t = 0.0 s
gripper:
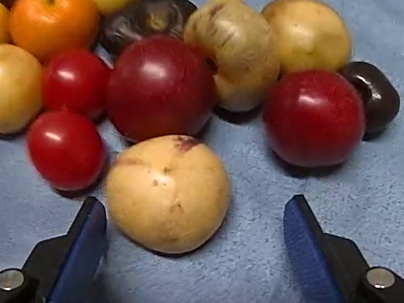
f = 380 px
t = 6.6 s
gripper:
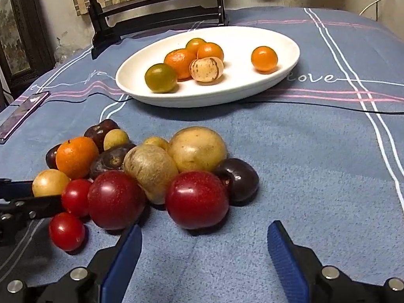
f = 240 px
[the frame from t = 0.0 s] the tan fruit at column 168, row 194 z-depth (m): 0.111
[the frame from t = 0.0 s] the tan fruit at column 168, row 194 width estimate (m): 0.041
